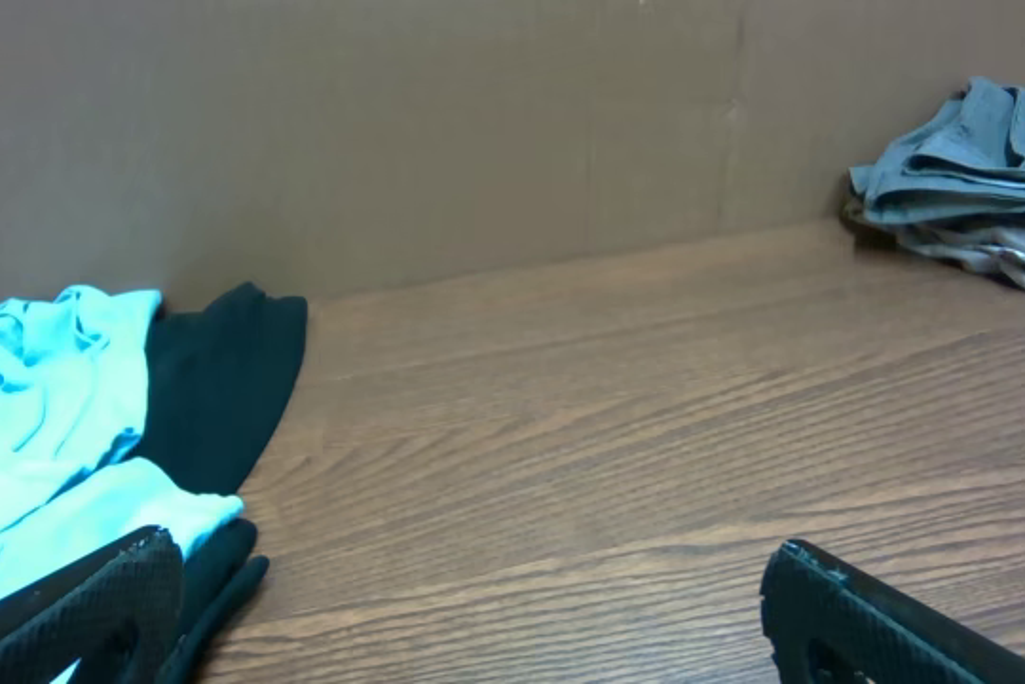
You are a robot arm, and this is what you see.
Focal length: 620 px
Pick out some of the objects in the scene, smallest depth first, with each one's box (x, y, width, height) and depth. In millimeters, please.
- black cloth: [158, 519, 112, 165]; 298 mm
- black cloth: [129, 283, 179, 211]; 460 mm

